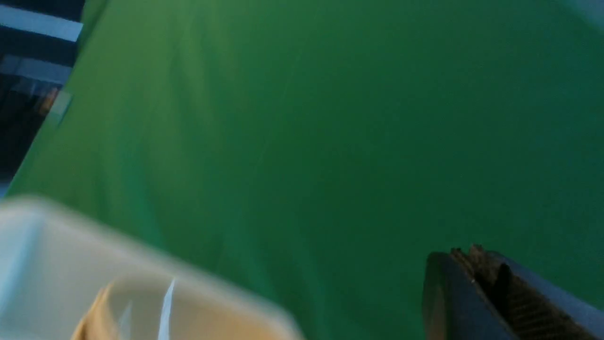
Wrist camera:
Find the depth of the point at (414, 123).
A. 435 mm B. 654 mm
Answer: B. 654 mm
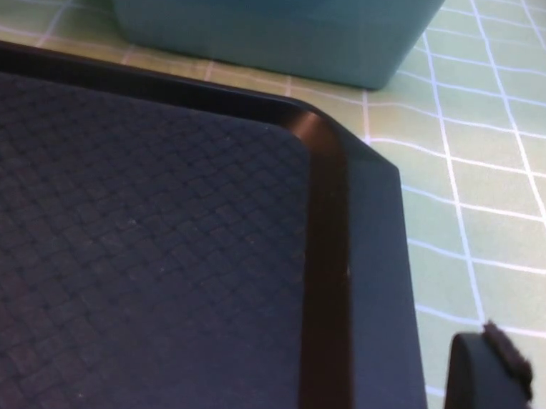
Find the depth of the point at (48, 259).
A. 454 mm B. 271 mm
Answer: B. 271 mm
